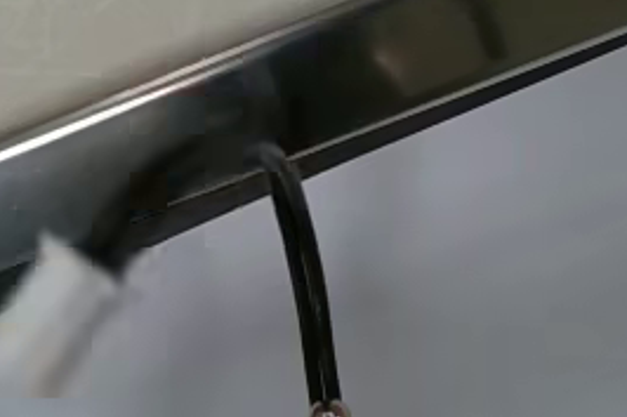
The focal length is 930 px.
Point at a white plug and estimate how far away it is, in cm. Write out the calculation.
Position in the image: (55, 316)
Edges: (12, 298), (87, 347)
Size in the image = sqrt((87 - 12)^2 + (347 - 298)^2) = 90 px
Physical size ≈ 1.2 cm
Depth = focal length * physical size / size in the image = 930 * 1.2 / 90 = 12.4 cm
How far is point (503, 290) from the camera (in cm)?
12.8
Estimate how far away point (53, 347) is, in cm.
12.3
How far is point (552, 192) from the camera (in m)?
0.124
